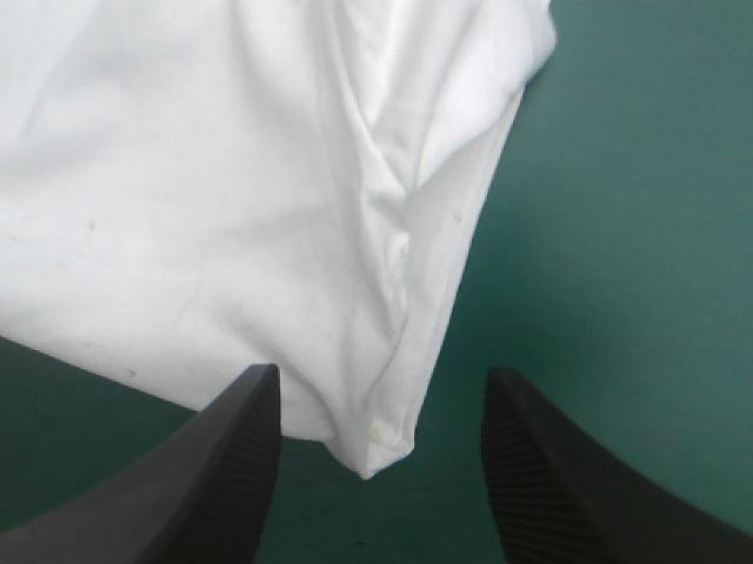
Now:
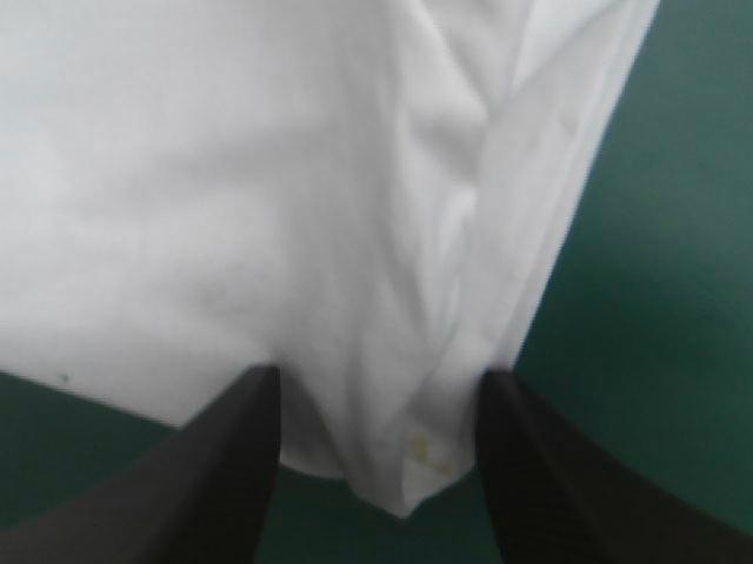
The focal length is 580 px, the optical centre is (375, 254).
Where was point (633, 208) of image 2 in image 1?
[500, 263]
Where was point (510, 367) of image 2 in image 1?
[432, 369]
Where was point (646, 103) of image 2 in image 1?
[503, 203]
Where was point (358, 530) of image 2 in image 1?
[326, 500]
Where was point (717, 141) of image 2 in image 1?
[543, 224]
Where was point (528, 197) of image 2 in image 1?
[438, 255]
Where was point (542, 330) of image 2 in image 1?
[451, 342]
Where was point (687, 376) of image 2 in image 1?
[541, 372]
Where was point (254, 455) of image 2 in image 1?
on the gripper
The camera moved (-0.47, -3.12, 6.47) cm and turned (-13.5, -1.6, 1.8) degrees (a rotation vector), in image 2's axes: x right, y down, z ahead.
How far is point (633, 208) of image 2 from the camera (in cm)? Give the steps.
In image 1: (500, 263)
Lens distortion: small
Corrected for the turn = (500, 263) rotated by (13.5, 1.6, -1.8) degrees = (519, 119)
Disparity in x = 519 - 633 = -114 px
Pixels from centre = 519 - 375 = 144 px
Depth = (focal length * move right - pixels from centre * move ahead) / disparity = (580 * (-0.47) - 144 * 6.47) / (-114) = (-272.6 - 931.68) / (-114) = -1204.28 / (-114) = 10.6 cm
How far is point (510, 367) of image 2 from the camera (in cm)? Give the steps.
In image 1: (432, 369)
Lens distortion: small
Corrected for the turn = (432, 369) rotated by (13.5, 1.6, -1.8) degrees = (449, 229)
Disparity in y = 229 - 367 = -138 px
Pixels from centre = 229 - 254 = -25 px
Depth = (focal length * move down - pixels from centre * move ahead) / disparity = (580 * (-3.12) - (-25) * 6.47) / (-138) = (-1809.6 - (-161.75)) / (-138) = -1647.85 / (-138) = 11.9 cm
